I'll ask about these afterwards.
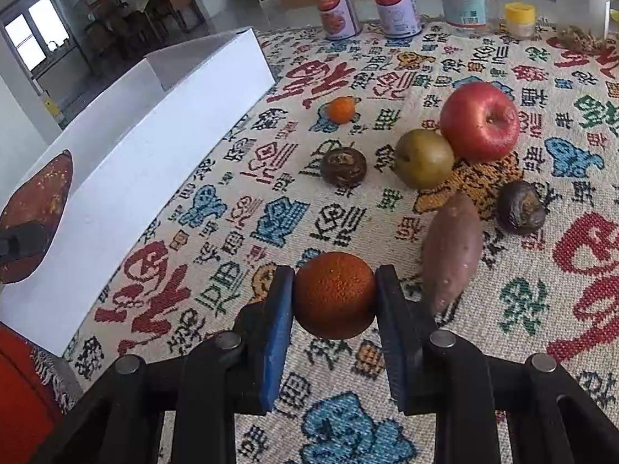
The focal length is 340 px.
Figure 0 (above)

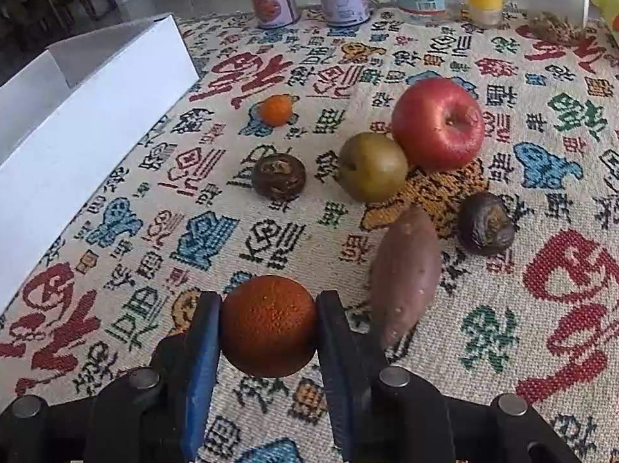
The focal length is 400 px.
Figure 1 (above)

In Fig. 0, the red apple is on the right.
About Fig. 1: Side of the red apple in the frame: right.
